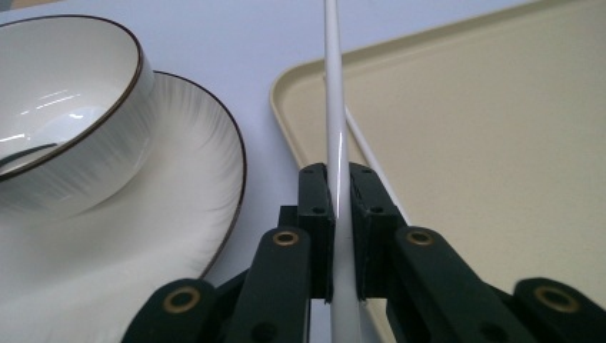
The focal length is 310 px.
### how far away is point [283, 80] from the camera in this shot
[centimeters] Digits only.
22.4

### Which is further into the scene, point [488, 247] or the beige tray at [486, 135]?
beige tray at [486, 135]

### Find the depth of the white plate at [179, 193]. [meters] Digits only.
0.178

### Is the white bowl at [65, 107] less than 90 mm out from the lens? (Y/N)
N.

